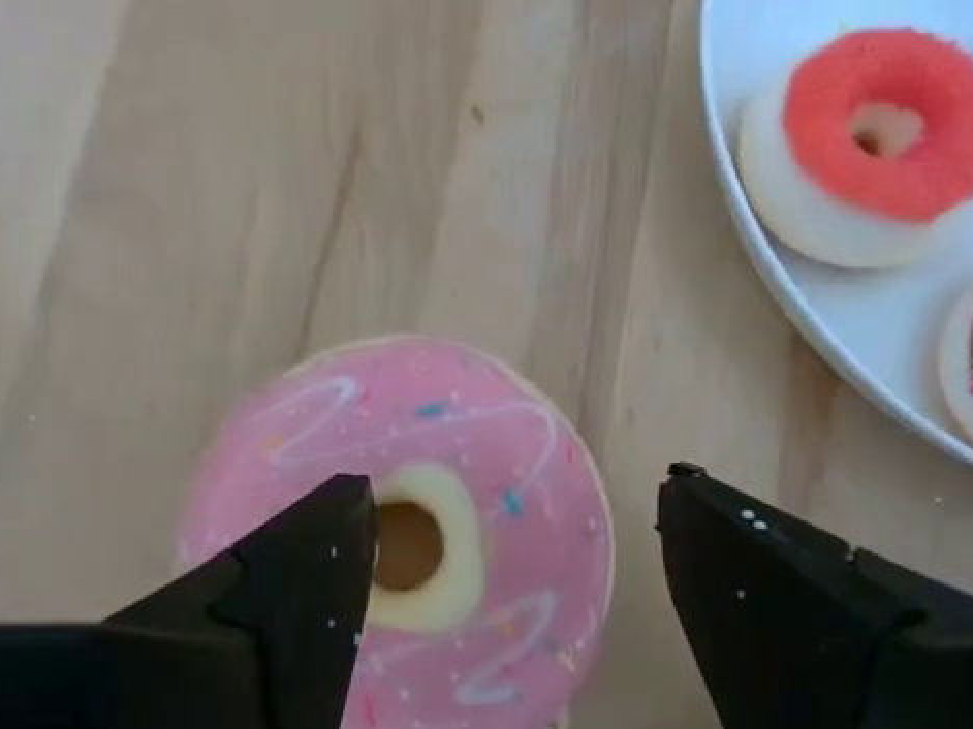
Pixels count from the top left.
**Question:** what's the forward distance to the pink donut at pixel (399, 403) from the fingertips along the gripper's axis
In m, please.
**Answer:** around 0.015 m

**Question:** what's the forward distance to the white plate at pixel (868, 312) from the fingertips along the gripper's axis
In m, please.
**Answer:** around 0.033 m

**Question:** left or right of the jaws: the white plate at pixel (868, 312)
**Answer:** right

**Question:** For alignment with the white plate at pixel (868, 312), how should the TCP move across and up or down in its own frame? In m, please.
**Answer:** 0.072 m to the right and 0.021 m up

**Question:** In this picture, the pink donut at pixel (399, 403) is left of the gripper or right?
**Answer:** left

